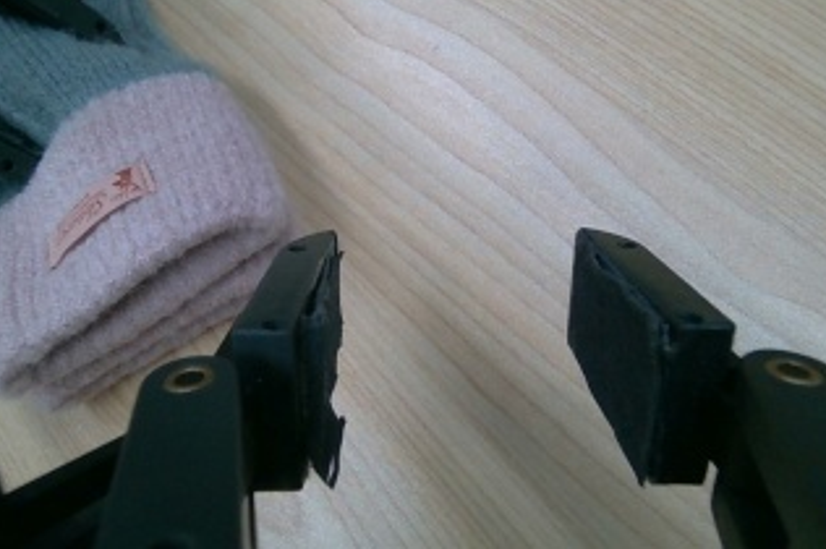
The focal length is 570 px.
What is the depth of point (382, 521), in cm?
13.7
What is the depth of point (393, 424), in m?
0.14
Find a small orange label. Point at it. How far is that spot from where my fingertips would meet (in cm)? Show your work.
Where the fingertips would meet: pixel (454, 268), depth ≈ 11.2 cm
Small orange label: pixel (103, 210), depth ≈ 13.3 cm
Forward = object depth - fingertip depth = 13.3 - 11.2 = 2.1 cm
Right of the fingertips ≈ -8.1 cm
Down from the fingertips ≈ -1.2 cm
Straight-line distance = √(forward² + right² + down²) = √(2.1² + (-8.1)² + (-1.2)²) = 8.5 cm
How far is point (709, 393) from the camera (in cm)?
7.0
